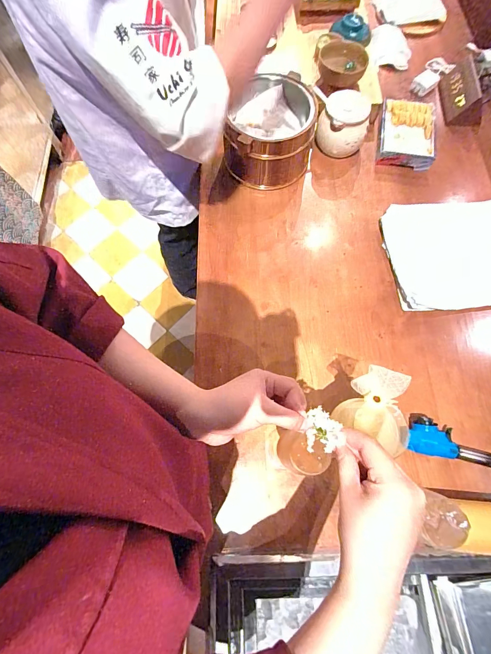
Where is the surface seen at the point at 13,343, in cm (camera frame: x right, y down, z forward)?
(-15.0, 1.1, 21.2)

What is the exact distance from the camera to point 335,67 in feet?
2.579

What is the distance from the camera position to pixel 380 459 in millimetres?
284

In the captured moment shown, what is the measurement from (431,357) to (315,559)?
39.9cm

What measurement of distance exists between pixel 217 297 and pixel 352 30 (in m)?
0.775

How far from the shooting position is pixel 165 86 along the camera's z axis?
0.397m

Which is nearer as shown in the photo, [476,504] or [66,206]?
[476,504]

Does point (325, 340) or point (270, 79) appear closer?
point (325, 340)

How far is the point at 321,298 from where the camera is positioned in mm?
646

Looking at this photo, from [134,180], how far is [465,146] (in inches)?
30.62

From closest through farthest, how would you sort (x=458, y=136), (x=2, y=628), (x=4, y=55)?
1. (x=2, y=628)
2. (x=458, y=136)
3. (x=4, y=55)

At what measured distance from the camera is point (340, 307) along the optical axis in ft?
2.102

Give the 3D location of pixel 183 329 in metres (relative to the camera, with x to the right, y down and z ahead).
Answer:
(-0.294, 0.012, 1.547)

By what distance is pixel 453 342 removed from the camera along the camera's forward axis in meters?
0.620

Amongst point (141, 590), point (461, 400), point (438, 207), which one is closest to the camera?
point (141, 590)

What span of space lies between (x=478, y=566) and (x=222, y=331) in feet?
1.803

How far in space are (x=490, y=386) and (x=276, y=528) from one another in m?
0.465

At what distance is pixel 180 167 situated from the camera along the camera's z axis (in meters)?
0.717

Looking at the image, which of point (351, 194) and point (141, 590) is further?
point (351, 194)

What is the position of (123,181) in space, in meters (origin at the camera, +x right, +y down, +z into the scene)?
(-0.269, -0.321, 0.724)

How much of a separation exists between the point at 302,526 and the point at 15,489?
18.89 inches

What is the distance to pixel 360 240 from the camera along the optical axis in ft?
2.281

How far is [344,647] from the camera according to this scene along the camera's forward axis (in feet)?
0.839
